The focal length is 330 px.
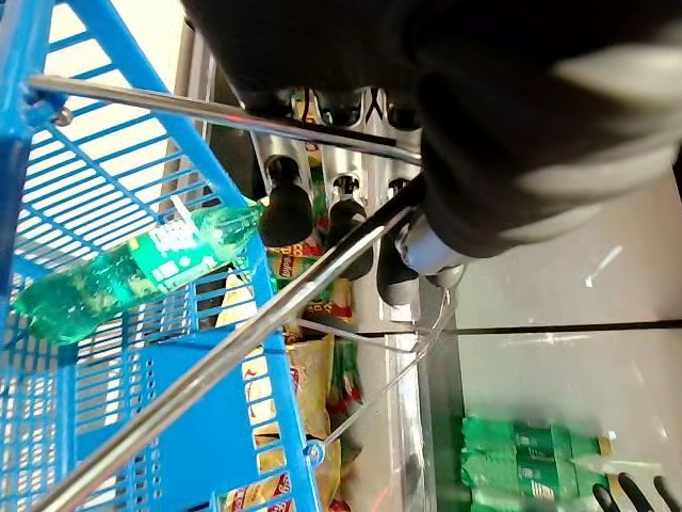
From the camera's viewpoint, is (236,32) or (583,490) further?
(583,490)

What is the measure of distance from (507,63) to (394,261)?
0.07m

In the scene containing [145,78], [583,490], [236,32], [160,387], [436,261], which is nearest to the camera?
[236,32]

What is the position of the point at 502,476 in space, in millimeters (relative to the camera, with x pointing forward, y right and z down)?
(539, 247, 321)

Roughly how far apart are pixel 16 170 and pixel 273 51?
0.09 meters

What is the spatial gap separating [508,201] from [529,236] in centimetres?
1.6

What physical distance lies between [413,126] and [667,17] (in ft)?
0.20

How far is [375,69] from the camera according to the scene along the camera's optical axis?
6.7cm

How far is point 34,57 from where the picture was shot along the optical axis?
0.333ft

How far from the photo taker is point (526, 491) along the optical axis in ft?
1.70

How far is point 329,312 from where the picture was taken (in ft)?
2.41

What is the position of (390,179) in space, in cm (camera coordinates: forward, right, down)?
(11.8, 1.5, -3.4)

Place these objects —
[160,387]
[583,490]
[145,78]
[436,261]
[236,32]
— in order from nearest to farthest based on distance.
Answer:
[236,32] → [436,261] → [145,78] → [160,387] → [583,490]

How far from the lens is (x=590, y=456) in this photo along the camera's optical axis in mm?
526

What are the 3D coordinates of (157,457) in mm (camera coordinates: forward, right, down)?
(286, -163, 154)

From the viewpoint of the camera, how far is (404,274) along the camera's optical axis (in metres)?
0.11

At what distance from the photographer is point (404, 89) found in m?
0.07

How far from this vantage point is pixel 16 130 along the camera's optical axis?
3.86 inches

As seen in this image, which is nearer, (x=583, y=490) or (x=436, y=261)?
(x=436, y=261)

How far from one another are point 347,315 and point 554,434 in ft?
1.42

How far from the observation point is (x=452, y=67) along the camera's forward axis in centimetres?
5.3

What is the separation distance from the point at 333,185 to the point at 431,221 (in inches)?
2.75
